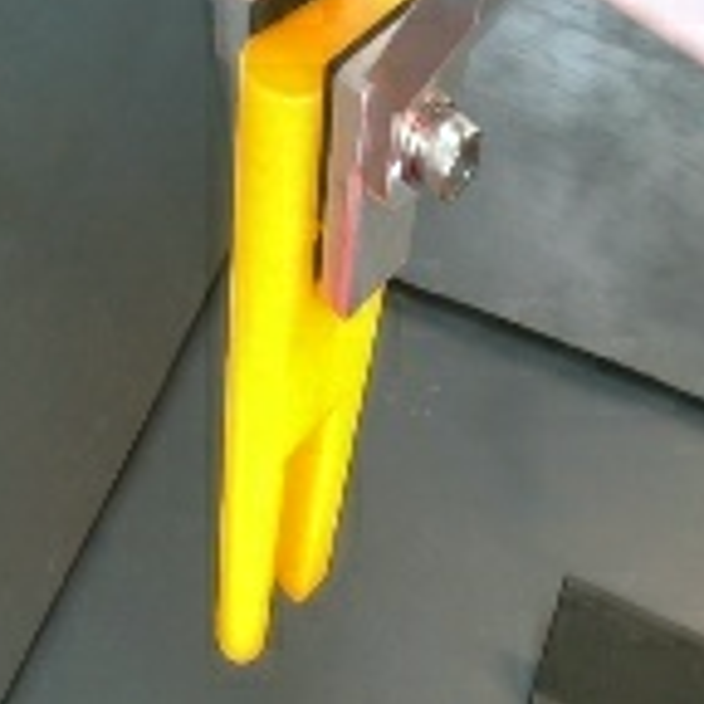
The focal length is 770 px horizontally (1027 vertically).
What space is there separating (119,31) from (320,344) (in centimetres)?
28.7

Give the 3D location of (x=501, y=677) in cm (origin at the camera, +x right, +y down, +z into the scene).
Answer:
(6.5, 10.7, 34.1)

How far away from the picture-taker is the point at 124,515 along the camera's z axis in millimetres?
361

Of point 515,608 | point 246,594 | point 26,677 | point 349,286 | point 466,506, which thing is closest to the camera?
point 349,286

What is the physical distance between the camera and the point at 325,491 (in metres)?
0.210

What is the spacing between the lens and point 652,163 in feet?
1.351

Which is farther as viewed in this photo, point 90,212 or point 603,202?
point 603,202

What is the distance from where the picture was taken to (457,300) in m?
0.432

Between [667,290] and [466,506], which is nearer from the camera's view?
[466,506]

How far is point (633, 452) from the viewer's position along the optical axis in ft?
1.329

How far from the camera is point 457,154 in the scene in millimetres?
116

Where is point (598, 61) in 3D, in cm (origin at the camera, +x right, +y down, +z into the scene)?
(12.7, -11.3, 41.4)

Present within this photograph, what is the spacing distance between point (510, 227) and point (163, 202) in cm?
18.7

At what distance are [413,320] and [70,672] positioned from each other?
0.227 meters

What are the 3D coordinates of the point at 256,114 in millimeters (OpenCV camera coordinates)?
(-16, -29, 126)

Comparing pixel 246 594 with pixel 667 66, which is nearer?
pixel 246 594

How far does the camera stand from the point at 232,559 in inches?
8.12

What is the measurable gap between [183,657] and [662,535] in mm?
232

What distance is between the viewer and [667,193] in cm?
41.1

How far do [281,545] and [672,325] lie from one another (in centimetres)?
26.6

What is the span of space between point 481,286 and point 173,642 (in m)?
0.216

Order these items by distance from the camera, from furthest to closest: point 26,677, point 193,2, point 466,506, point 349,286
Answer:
point 193,2 > point 466,506 > point 26,677 > point 349,286

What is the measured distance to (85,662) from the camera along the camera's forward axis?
0.325 meters
